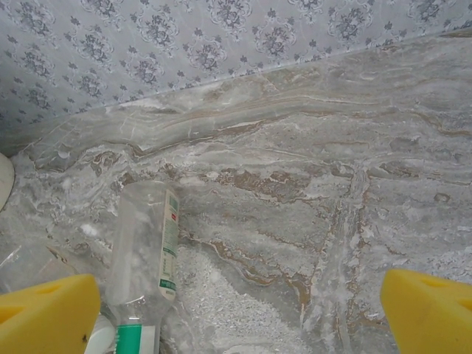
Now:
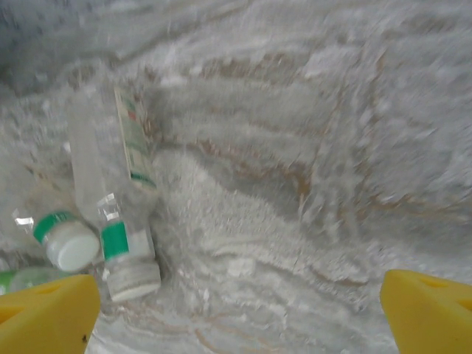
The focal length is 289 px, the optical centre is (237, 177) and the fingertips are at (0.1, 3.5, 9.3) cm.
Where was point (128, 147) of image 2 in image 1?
[164, 252]
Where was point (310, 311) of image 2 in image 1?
out of view
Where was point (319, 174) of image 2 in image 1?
[317, 287]
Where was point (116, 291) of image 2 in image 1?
out of view
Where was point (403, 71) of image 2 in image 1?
[382, 206]
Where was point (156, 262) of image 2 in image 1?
out of view
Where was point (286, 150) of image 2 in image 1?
[290, 261]
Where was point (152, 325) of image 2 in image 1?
out of view
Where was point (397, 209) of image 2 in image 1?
[381, 326]
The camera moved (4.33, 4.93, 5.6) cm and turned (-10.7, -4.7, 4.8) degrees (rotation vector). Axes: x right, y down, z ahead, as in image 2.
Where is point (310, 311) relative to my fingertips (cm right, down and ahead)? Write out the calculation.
In image 1: out of view, so can't triangulate
Estimated depth ≈ 20.5 cm
Right of the camera = (x − centre x) × depth / focal length = (310 − 237) × 20.5 / 289 = 5.2 cm
Down from the camera = (y − centre y) × depth / focal length = (311 − 177) × 20.5 / 289 = 9.5 cm
From the fingertips = (right, down, depth) − fingertips = (5.2, 9.5, 20.5) − (0.1, 3.5, 9.3) = (5.1, 6.0, 11.2) cm
Would the fingertips close on that exact spot? no
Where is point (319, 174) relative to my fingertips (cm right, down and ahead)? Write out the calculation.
In image 1: (317, 287)
Lens distortion: small
Corrected for the turn = (317, 287) rotated by (10.7, 4.7, -4.8) degrees = (345, 223)
Parallax in y = 223 − 174 = 49 px
Pixels from centre = 223 − 177 = 46 px
Depth = (focal length × move down − pixels from centre × move ahead) / parallax = (289 × 4.93 − 46 × 5.6) / 49 = (1424.77 − 257.6) / 49 = 1167.17 / 49 = 23.8 cm
Right of the camera = (x − centre x) × depth / focal length = (319 − 237) × 23.8 / 289 = 6.8 cm
Down from the camera = (y − centre y) × depth / focal length = (174 − 177) × 23.8 / 289 = -0.2 cm
From the fingertips = (right, down, depth) − fingertips = (6.8, -0.2, 23.8) − (0.1, 3.5, 9.3) = (6.7, -3.7, 14.5) cm
Would the fingertips close on that exact spot? no
